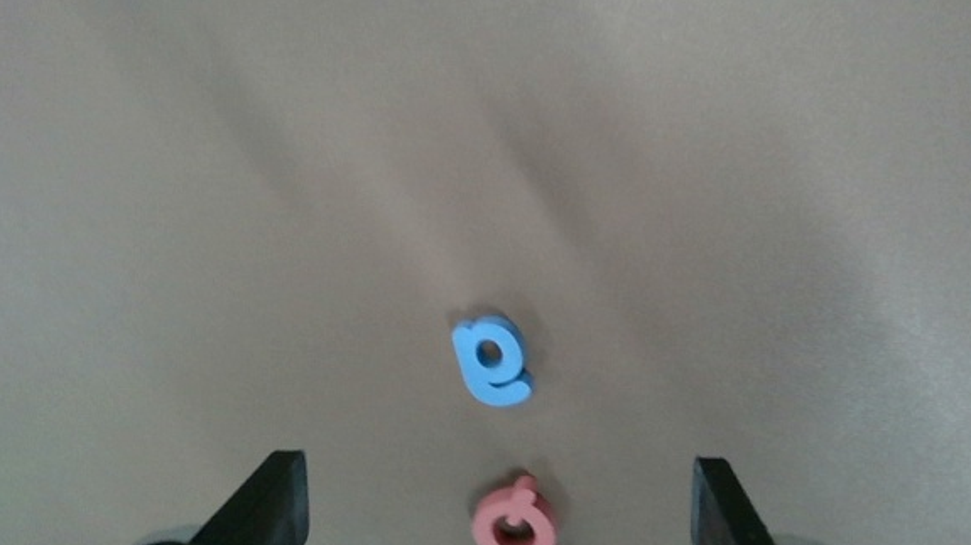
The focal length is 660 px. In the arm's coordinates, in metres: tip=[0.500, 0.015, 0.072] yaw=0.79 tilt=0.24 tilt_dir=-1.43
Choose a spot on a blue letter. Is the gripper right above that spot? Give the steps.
Blue letter: at (497, 380)
Where the gripper would land: (544, 351)
Gap right in the picture ≈ -0.017 m
Gap up in the picture ≈ -0.008 m
Picture right, in the arm's axes = (cos(yaw), sin(yaw)) = (cos(0.79), sin(0.79)) = (0.704, 0.710)
Picture up, in the arm's axes = (-sin(yaw), cos(yaw)) = (-0.710, 0.704)
Move = gap right × picture right + gap up × picture up = -0.017 × (0.704, 0.710) + (-0.008) × (-0.710, 0.704) = (-0.006, -0.018) m
Target = tip + move = (0.500, 0.015) + (-0.006, -0.018) = (0.494, -0.003) m
Distance to move = √((-0.006)² + (-0.018)²) = 0.019 m
Lined up (within 0.02 m)? 0.019 < 0.02, so yes
